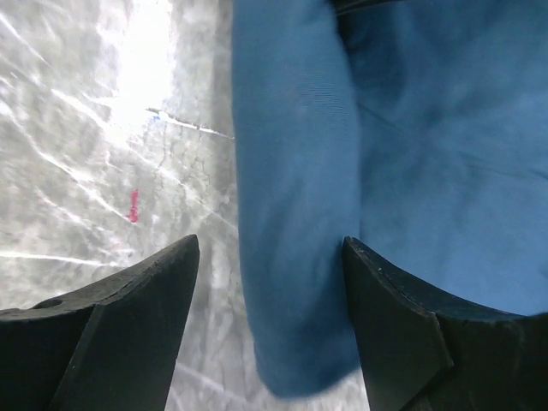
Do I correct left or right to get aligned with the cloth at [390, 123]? Right
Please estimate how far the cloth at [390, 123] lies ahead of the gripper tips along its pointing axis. ~7.2 cm
